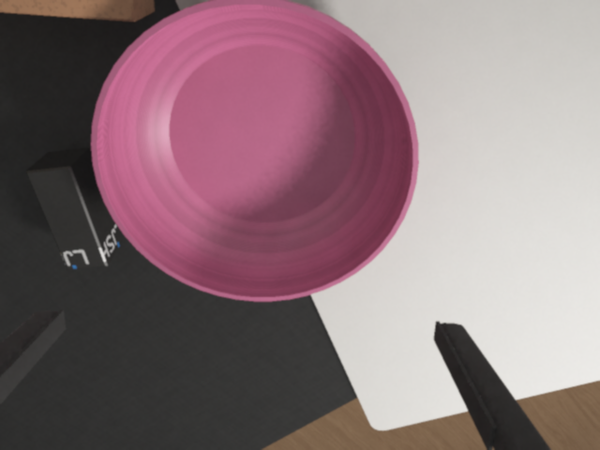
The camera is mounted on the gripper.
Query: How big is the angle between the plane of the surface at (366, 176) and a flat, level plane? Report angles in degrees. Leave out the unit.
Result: 42
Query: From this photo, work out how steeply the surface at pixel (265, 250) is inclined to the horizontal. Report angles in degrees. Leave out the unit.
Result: 46
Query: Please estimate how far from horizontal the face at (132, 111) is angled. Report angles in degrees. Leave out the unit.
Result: 54
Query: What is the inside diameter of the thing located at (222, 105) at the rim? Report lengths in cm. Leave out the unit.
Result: 12
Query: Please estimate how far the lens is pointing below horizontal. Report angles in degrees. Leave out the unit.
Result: 60
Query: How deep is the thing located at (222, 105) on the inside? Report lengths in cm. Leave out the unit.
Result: 3
